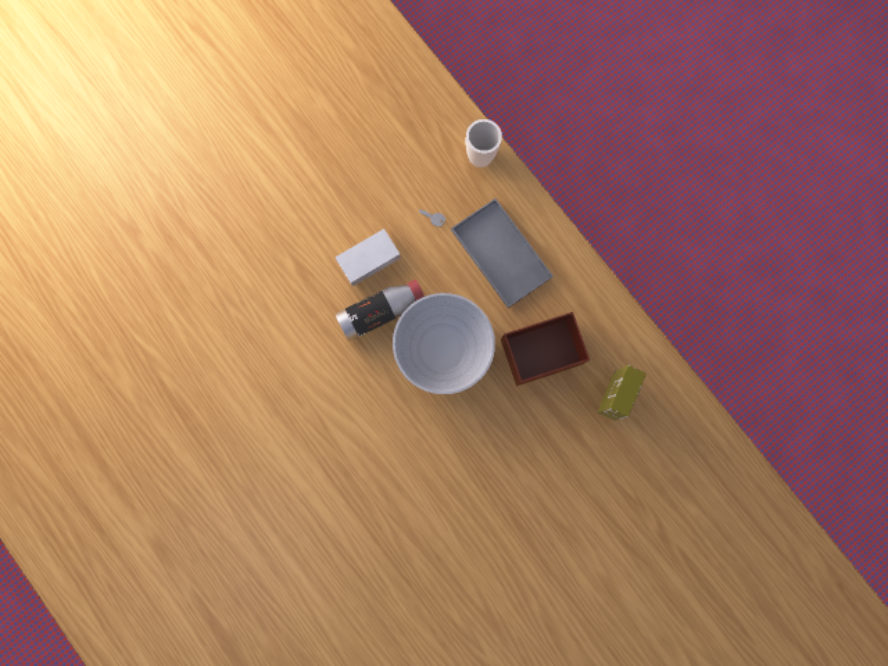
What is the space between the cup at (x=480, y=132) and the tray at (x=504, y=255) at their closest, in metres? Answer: 0.050
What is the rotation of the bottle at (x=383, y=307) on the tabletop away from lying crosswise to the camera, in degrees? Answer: 27
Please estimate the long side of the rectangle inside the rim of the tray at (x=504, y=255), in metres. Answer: 0.134
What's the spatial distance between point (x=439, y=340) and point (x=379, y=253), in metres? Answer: 0.146
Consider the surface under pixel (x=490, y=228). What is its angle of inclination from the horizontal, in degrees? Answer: 0
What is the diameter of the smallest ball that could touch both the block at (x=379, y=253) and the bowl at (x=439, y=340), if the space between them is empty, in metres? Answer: 0.081
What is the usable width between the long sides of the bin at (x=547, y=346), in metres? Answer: 0.064
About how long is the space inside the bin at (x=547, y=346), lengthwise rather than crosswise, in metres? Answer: 0.093
